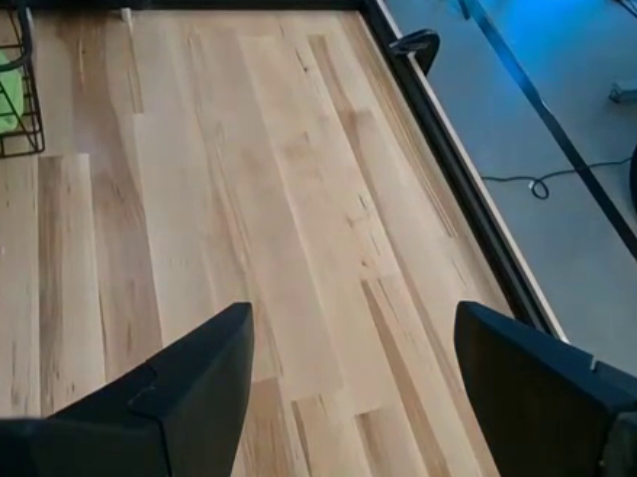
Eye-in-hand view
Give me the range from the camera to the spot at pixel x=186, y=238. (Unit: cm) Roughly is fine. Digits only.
42
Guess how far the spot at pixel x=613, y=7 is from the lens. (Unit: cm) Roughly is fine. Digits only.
265
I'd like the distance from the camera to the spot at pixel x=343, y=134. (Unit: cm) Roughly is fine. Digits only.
53
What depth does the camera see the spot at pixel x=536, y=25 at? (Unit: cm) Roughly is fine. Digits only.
239
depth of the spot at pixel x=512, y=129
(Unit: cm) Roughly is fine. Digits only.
192
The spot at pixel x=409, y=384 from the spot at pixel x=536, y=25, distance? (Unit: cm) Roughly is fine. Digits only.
255
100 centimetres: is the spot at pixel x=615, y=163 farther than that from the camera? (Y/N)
Y.
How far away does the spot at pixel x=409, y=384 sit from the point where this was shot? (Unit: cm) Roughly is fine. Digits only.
39
